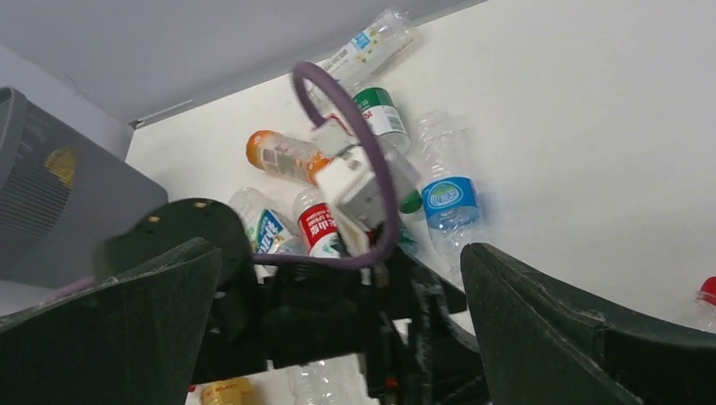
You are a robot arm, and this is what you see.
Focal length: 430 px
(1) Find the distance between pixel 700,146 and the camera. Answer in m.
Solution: The depth is 0.447 metres.
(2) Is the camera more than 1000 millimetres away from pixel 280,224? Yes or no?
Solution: no
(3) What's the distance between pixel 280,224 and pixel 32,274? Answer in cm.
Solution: About 39.4 centimetres apart.
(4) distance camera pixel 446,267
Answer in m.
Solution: Its depth is about 0.513 metres.
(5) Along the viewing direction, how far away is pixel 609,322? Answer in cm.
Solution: Depth: 7.7 centimetres.
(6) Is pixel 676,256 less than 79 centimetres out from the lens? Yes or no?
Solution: yes
